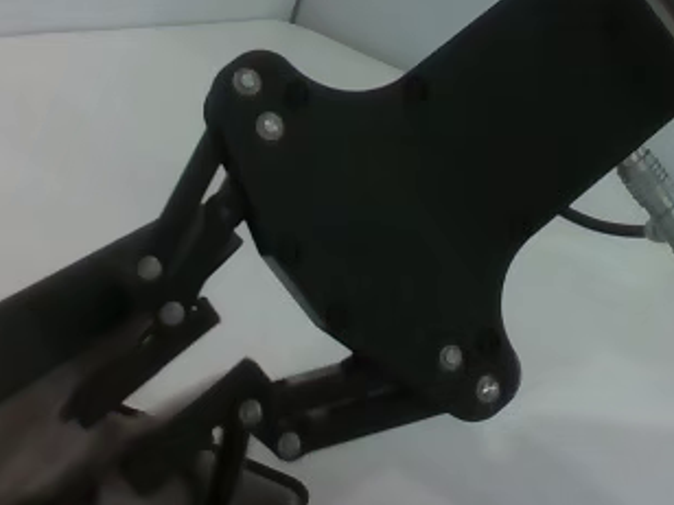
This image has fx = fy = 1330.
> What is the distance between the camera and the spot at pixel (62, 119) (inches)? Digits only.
23.6
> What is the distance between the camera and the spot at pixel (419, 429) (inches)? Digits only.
17.2
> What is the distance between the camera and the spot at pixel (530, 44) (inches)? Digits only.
10.7
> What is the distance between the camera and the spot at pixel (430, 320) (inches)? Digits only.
10.7
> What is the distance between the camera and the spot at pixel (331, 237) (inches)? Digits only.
10.5
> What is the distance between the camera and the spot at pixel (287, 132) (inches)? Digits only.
10.5
